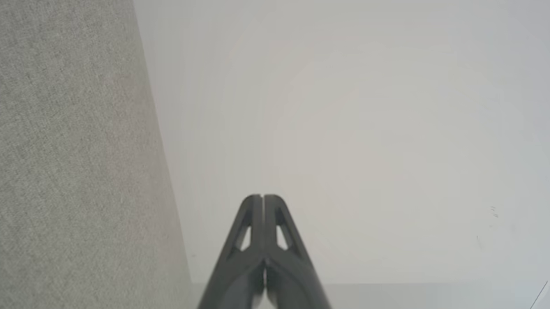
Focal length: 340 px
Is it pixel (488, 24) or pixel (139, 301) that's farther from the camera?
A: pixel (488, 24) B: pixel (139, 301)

A

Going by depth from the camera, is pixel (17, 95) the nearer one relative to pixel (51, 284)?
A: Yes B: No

A

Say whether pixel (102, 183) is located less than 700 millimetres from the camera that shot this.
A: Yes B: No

A

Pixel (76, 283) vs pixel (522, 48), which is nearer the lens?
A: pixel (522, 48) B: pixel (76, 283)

B

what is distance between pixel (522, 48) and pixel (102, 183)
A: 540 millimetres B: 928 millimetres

A

